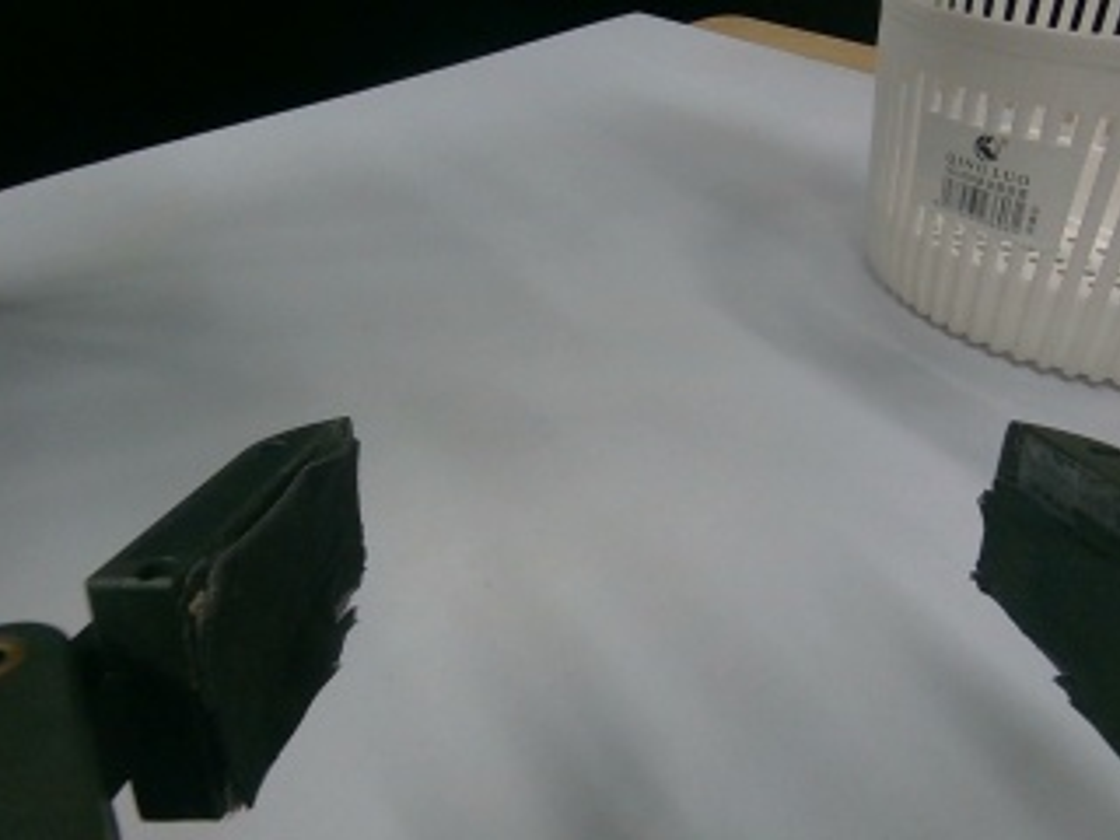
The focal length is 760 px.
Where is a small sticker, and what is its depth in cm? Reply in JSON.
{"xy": [995, 180], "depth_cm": 21.6}
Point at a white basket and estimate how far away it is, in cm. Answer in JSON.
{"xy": [1104, 218], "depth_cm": 20.5}
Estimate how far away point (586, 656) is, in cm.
18.3
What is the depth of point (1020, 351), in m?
0.24
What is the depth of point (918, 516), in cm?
20.5
